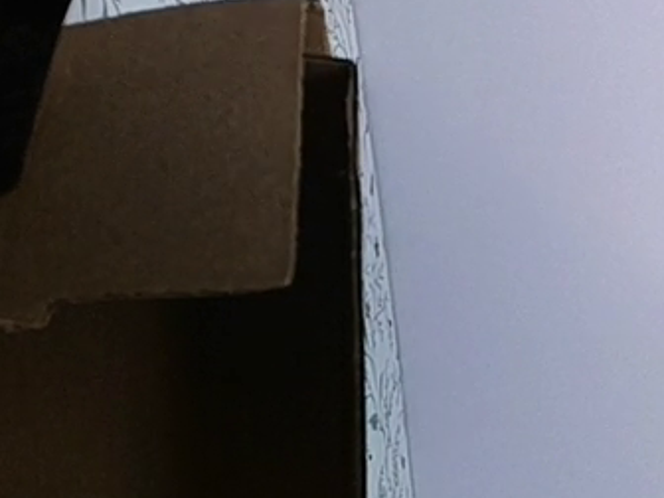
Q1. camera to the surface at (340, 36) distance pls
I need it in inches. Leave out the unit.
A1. 21.6

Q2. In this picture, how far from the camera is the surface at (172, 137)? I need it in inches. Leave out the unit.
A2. 3.3

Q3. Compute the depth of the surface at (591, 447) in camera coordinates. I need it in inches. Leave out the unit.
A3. 24.9

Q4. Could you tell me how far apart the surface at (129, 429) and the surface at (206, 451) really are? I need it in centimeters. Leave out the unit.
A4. 1.7

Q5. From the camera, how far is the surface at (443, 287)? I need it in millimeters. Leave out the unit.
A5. 638

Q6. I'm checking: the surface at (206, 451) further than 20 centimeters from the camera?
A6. No.

